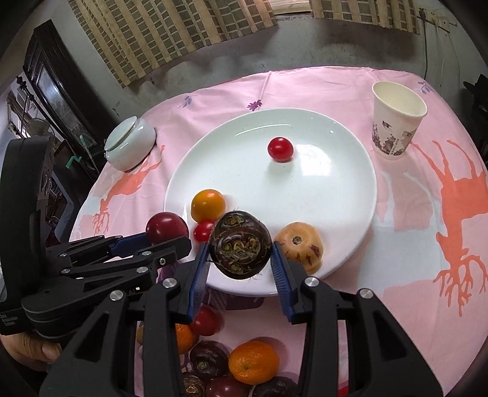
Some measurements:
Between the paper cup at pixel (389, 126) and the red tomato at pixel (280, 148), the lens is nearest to the paper cup.
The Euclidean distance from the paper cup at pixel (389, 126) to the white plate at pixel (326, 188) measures 107 millimetres.
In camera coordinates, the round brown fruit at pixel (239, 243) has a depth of 108 millimetres.
